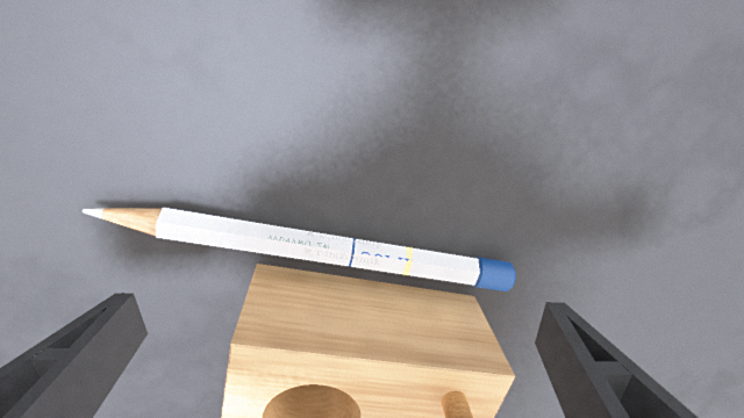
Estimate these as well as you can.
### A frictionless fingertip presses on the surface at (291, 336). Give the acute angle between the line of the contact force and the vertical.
around 90 deg

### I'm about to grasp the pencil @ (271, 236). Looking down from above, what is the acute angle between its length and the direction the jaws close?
around 13 deg

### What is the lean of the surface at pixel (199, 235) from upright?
around 89 deg

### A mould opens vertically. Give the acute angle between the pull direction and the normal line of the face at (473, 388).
around 0 deg

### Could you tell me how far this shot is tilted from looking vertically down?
around 25 deg

